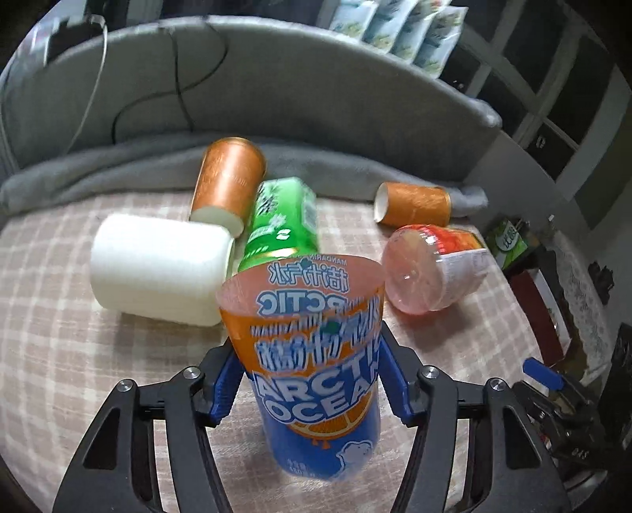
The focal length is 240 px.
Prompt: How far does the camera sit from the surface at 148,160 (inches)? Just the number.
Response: 8.5

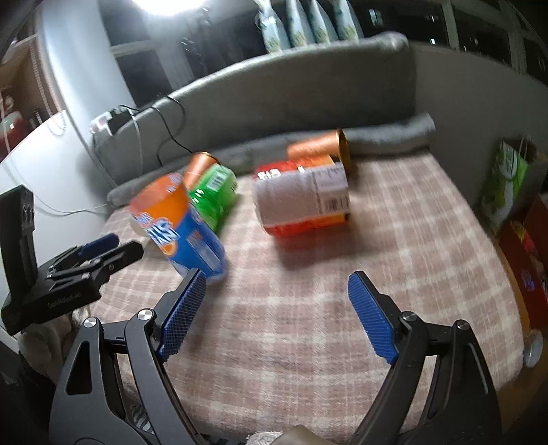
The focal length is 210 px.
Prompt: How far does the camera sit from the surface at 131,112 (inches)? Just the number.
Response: 15.8

